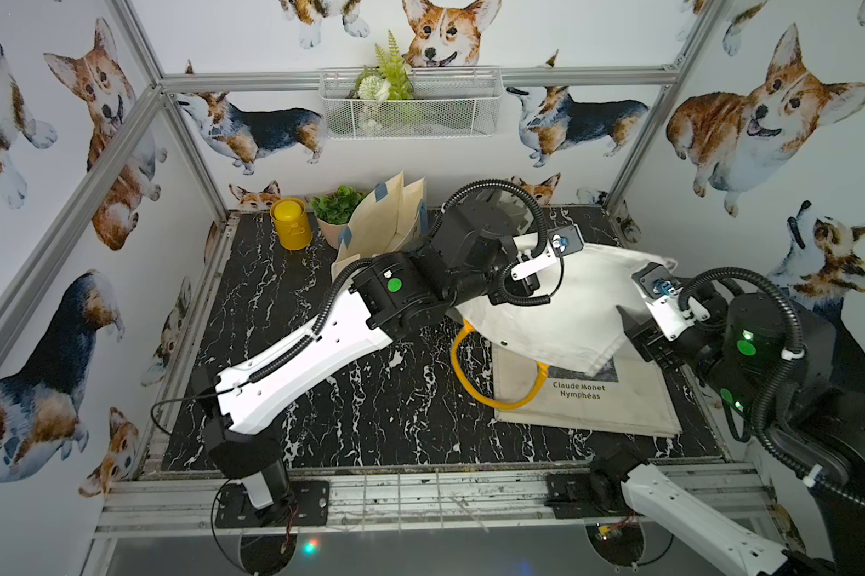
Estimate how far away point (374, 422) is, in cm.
85.0
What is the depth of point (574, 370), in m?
0.69
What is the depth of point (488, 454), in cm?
81.1
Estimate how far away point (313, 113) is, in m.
1.02
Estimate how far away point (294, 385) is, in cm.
41.4
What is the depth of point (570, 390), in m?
0.87
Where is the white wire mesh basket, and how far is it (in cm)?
(444, 103), 86.3 cm
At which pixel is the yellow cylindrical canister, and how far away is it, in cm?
(293, 228), 108.1 cm
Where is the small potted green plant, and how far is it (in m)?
(333, 212), 1.045 m
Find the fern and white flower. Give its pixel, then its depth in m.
(378, 85), 0.840 m
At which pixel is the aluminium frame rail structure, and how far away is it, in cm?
(485, 508), 75.4 cm
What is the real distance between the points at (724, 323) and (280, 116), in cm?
96.5
